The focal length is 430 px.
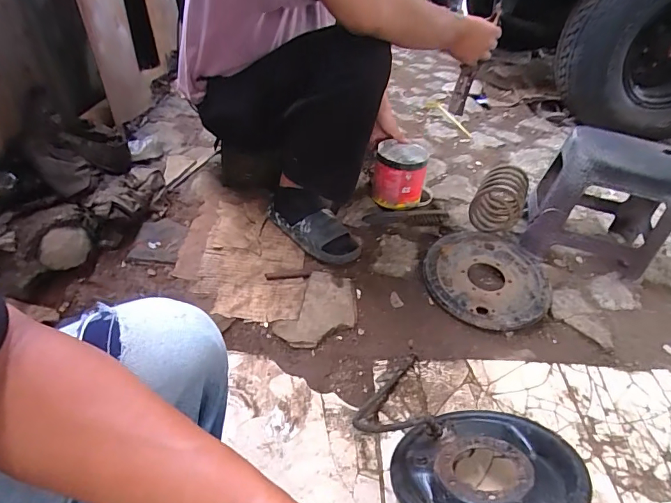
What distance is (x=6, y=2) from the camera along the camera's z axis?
3.142 feet

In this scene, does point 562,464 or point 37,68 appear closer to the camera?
point 562,464

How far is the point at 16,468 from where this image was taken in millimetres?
264

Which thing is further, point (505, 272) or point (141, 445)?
point (505, 272)

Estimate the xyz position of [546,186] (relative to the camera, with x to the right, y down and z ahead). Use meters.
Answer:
(0.575, -0.178, 1.176)

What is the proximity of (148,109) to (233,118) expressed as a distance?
66.7 centimetres

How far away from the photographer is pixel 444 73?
220.5 cm

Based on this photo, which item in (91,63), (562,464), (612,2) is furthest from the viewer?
(612,2)

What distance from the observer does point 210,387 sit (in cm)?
37.9

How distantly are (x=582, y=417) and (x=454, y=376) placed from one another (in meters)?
0.249

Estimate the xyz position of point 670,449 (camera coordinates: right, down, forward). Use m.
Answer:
(0.616, 0.363, 0.790)

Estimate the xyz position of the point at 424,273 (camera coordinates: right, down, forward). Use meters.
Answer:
(0.222, 0.055, 1.071)

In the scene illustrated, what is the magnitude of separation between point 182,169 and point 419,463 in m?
1.041

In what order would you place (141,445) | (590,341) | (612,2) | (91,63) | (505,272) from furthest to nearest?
(612,2) > (91,63) > (505,272) > (590,341) > (141,445)

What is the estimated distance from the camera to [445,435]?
2.365 ft

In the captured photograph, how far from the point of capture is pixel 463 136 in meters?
1.706

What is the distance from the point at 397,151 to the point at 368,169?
23.9cm

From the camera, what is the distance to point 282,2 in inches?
31.34

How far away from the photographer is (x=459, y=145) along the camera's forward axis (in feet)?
5.469

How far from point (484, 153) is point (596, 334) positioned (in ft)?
2.810

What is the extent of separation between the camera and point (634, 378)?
90.0 centimetres

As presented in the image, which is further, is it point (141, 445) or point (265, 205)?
point (265, 205)

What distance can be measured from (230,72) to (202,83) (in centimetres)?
6.8
